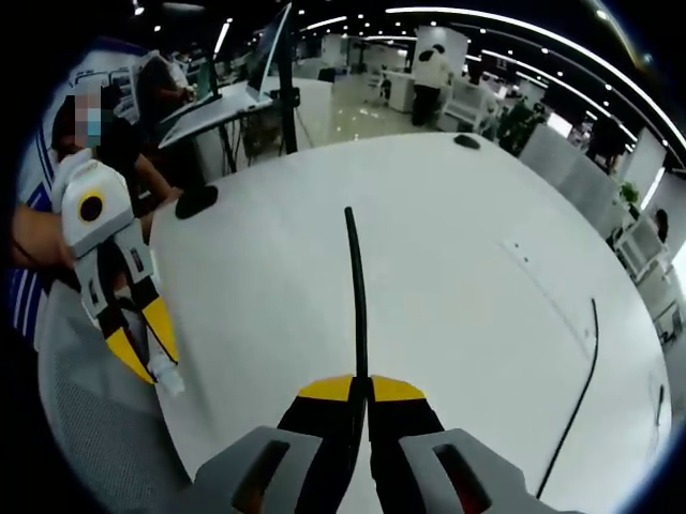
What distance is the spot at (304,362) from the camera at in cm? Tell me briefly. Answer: Its depth is about 21.8 cm.
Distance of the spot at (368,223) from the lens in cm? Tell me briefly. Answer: That's 35.1 cm.
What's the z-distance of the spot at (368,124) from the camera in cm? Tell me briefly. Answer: 268.1 cm or so.
